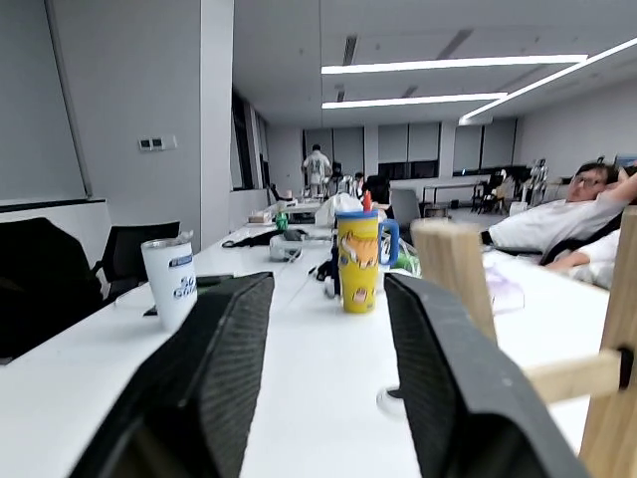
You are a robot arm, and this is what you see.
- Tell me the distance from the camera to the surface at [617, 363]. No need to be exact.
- approx. 200 mm
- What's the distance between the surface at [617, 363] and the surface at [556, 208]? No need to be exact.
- approx. 1634 mm
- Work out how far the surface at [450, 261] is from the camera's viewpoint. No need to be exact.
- approx. 180 mm
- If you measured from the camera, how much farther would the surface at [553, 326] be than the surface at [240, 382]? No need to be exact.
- approx. 452 mm
